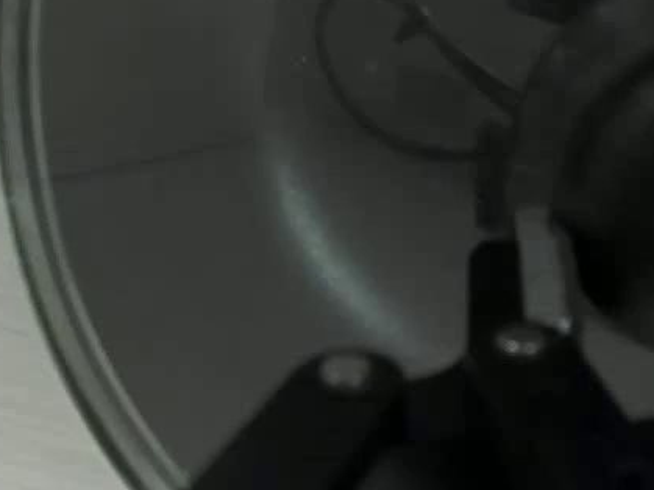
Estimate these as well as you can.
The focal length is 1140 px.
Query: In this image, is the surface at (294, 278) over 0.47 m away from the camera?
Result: No
